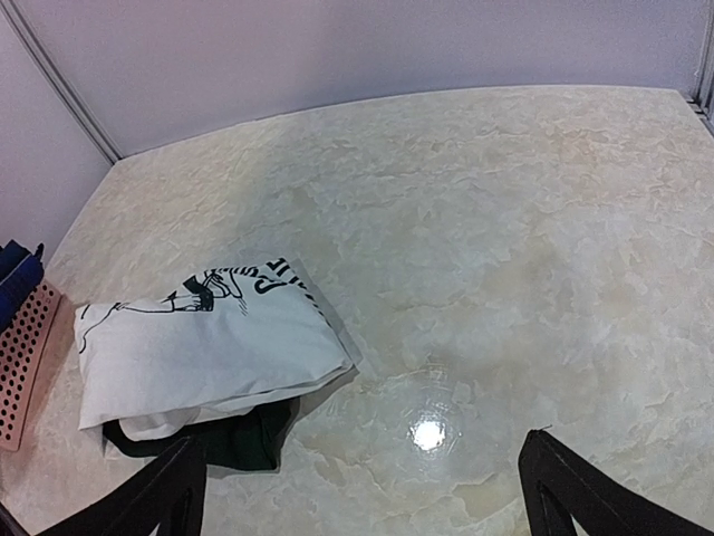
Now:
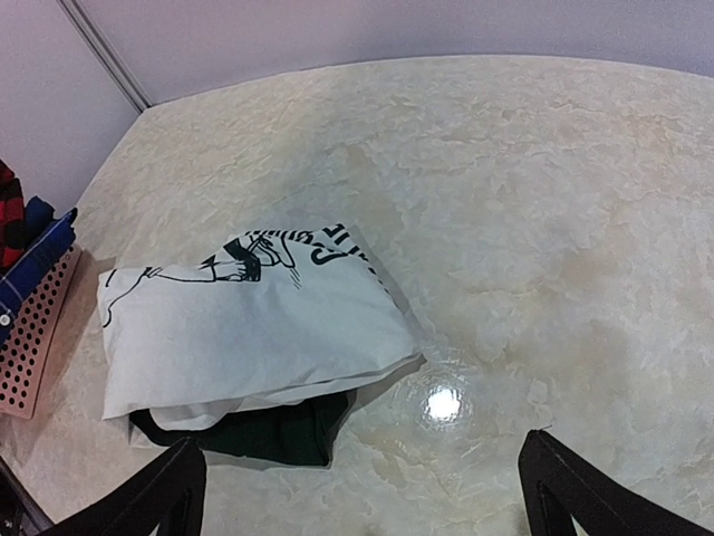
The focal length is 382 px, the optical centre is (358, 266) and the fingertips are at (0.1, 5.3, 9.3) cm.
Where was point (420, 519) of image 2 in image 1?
[360, 515]
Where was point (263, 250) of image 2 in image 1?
[216, 284]
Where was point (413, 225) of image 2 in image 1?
[348, 254]
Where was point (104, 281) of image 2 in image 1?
[79, 315]
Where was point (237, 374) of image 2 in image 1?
[190, 387]
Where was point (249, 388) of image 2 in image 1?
[200, 397]
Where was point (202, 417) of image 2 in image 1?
[163, 426]
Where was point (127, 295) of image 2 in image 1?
[99, 325]
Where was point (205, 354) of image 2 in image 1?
[164, 371]
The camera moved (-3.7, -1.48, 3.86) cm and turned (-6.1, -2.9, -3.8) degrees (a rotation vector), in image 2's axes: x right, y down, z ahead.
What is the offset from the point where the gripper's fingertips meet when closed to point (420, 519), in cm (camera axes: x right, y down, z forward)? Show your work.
In image 1: (360, 515)
Lens distortion: too large to triangulate
Depth by eye ≈ 20.5 cm
Right of the camera ≈ 3.9 cm
Down from the camera ≈ 16.2 cm
Offset = (right, down, depth) − fingertips = (3.9, 16.2, 20.5) − (0.1, 5.3, 9.3) = (3.8, 10.9, 11.2) cm
Between the fingers? no
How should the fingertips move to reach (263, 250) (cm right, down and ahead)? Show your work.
In image 1: (216, 284)
Lens distortion: too large to triangulate
Depth by eye ≈ 30.2 cm
Right of the camera ≈ -7.7 cm
Down from the camera ≈ -1.3 cm
Offset = (right, down, depth) − fingertips = (-7.7, -1.3, 30.2) − (0.1, 5.3, 9.3) = (-7.8, -6.6, 20.9) cm
Between the fingers? no
